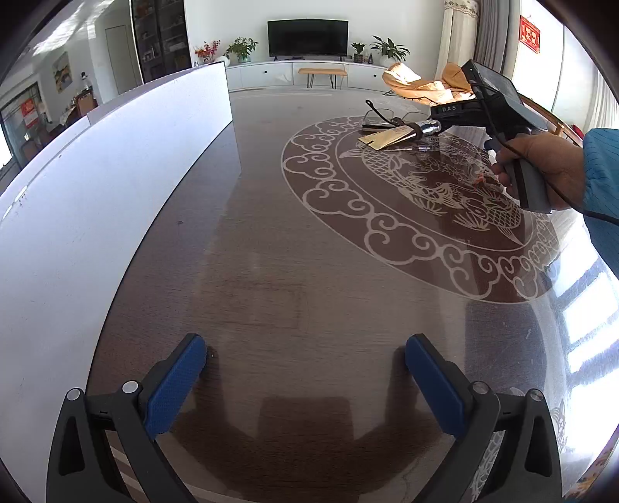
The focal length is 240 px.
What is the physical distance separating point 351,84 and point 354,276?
9.122ft

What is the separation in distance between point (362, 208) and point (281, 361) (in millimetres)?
122

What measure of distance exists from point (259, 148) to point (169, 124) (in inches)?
4.05

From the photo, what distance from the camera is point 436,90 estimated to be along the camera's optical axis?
1123 millimetres

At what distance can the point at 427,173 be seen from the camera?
0.207 metres

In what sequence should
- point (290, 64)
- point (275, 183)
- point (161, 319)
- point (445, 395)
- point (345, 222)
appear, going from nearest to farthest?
point (445, 395) → point (161, 319) → point (345, 222) → point (275, 183) → point (290, 64)

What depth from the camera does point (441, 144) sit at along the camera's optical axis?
0.261 metres

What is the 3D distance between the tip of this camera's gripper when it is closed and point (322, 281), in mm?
30

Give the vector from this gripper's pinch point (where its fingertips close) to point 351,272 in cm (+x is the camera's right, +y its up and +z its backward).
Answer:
(2.8, 3.3, -0.7)

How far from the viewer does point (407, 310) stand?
0.402ft

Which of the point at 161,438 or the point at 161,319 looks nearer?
the point at 161,438

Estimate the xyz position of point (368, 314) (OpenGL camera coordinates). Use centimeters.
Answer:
(3.4, -2.4, -12.2)

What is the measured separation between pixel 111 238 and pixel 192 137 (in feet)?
0.501

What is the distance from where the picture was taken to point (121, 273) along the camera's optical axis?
13.7 centimetres

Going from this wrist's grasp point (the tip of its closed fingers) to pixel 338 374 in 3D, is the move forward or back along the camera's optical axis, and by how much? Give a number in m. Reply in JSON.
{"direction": "back", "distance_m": 0.026}

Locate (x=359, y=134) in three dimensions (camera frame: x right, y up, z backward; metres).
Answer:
(0.069, 0.167, -0.256)

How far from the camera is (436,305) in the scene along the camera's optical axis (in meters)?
0.123

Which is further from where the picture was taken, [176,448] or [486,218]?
[486,218]

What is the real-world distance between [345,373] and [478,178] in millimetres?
270

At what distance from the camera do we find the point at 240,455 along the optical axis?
0.081 m

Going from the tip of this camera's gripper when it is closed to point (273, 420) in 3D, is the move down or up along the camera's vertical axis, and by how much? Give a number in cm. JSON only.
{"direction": "down", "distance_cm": 3.3}

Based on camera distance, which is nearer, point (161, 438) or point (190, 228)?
point (161, 438)

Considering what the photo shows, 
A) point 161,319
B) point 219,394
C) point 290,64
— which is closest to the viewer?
point 219,394

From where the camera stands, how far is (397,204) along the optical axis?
0.572 feet

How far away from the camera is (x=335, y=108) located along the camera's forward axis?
32.6cm

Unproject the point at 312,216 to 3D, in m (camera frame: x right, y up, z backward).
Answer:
(0.007, 0.038, -0.166)

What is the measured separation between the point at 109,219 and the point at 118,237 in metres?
0.017
